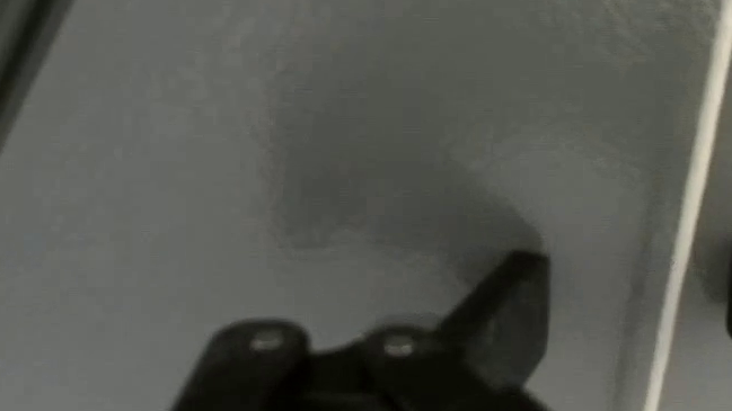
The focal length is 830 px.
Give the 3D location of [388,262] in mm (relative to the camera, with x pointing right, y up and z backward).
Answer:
(4, -11, -155)

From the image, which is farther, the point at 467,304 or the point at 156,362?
the point at 156,362

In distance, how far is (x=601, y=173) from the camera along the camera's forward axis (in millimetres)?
145

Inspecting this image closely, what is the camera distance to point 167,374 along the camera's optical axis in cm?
16.9

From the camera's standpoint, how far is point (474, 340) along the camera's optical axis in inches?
4.74

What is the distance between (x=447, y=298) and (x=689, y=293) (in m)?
0.049

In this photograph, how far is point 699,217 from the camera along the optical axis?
0.150 metres

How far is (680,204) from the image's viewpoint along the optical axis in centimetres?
14.8

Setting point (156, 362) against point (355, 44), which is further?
point (156, 362)

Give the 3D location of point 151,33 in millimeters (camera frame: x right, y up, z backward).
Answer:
(-33, 27, -135)

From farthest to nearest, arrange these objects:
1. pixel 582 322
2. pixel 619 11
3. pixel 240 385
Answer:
pixel 582 322
pixel 619 11
pixel 240 385

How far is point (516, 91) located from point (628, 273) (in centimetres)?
4.5

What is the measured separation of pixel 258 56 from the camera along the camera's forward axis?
0.137 metres

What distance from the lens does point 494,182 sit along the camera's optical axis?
0.481ft

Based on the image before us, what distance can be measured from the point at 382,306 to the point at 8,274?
2.63 inches

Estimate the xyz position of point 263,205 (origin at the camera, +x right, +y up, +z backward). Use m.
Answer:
(-0.018, 0.000, -0.150)

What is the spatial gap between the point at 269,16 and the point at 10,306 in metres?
0.074

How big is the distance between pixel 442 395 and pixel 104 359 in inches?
3.41

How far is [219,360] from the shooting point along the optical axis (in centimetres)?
11.7

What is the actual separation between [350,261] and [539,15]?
0.057 m

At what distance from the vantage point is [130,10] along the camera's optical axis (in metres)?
0.134

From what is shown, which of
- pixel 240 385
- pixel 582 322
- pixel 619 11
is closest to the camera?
pixel 240 385
